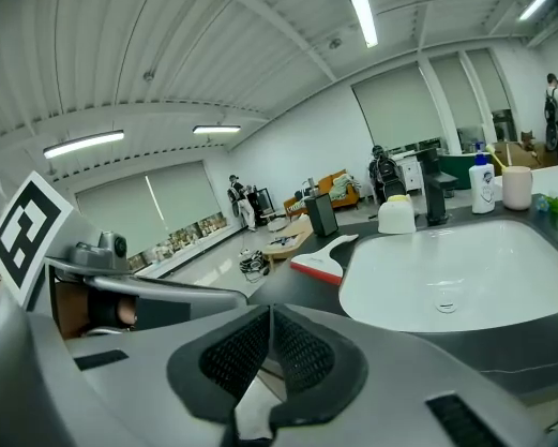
### What's the range from the camera to the surface at (344, 134)?
Around 10.7 ft.

### how far away is the surface at (237, 217) from the camera in this shot
The camera is 14.7 ft from the surface at (237, 217).

### distance from camera to the surface at (301, 160)?
Maybe 13.1 ft.

